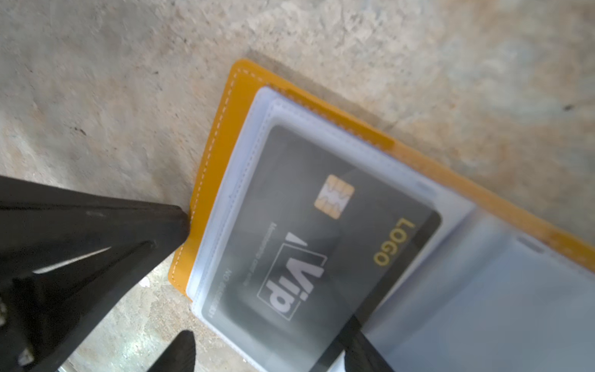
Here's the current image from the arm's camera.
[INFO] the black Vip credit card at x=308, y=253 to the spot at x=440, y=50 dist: 6.8 centimetres.
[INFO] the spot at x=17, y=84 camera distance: 13.9 centimetres.
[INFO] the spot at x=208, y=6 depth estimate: 9.5 centimetres.
